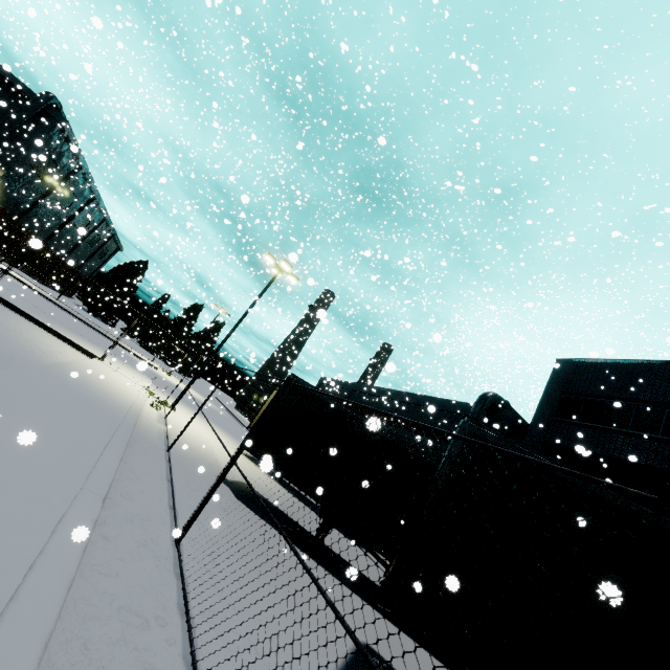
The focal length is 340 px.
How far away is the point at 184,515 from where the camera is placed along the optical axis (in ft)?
20.7

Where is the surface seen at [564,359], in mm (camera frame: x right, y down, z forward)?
(14362, 1538, 20938)

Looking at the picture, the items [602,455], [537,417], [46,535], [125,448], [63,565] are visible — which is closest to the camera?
[63,565]

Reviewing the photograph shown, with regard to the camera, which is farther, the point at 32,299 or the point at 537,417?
the point at 32,299

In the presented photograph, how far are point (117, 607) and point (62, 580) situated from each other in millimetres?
707

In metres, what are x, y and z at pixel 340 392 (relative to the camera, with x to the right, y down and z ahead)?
(0.71, 7.06, 41.47)

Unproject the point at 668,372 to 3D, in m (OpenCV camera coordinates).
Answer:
(16.45, 1.83, 16.53)

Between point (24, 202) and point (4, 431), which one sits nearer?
point (4, 431)

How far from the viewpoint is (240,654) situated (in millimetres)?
3770

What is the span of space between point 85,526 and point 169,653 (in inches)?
66.0

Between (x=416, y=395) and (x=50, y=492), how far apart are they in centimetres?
2810

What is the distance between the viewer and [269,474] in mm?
18328

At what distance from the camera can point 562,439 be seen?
59.9 ft

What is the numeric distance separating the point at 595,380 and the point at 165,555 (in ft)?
73.0

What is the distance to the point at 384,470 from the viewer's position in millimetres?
9922

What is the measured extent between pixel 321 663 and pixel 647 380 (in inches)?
797

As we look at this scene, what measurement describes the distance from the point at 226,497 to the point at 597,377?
2042 cm

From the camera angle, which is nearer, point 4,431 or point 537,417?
point 4,431

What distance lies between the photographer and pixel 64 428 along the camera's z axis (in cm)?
615

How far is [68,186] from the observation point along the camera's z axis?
45.8 meters

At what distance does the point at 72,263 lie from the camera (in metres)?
6.00

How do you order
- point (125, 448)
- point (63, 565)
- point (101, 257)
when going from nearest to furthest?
point (63, 565)
point (125, 448)
point (101, 257)

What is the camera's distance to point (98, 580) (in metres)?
3.51
